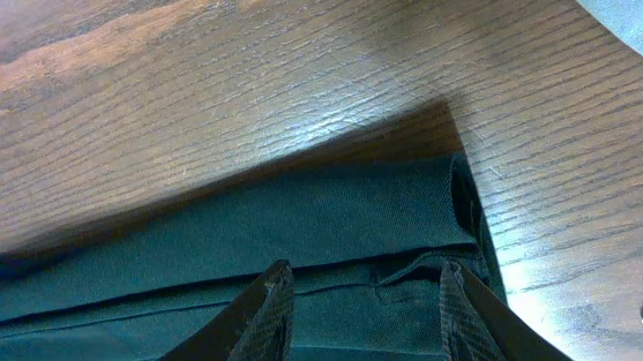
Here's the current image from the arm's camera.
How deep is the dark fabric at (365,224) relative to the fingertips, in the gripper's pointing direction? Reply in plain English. Approx. 60 millimetres.
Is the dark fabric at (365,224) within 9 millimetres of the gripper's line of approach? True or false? false
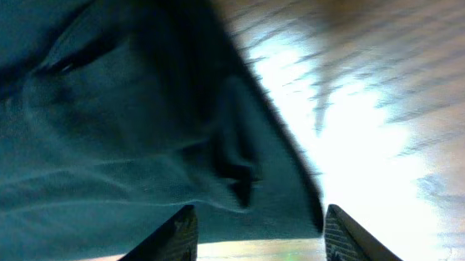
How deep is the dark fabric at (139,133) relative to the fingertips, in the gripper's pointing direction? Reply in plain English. Approx. 18 millimetres.
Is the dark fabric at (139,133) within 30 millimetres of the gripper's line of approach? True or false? false
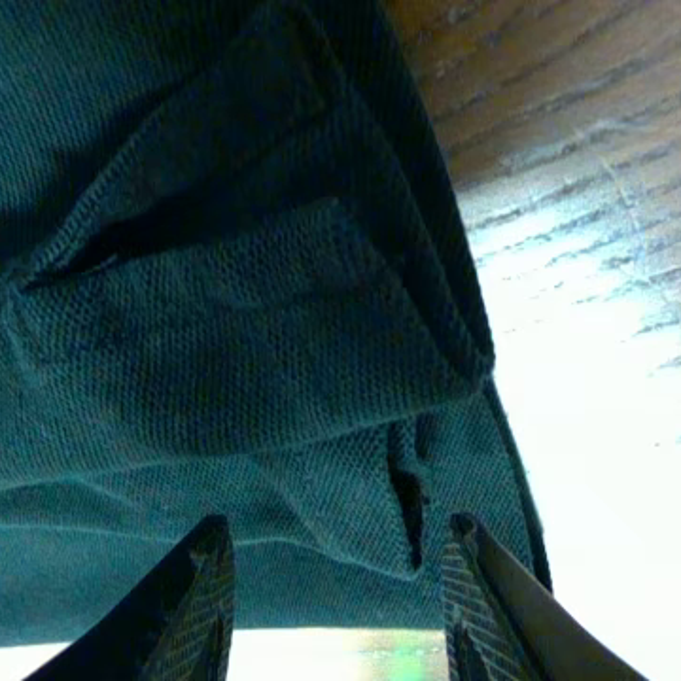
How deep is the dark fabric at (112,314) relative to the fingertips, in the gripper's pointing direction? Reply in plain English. Approx. 14 millimetres.
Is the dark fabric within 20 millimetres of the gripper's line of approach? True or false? false
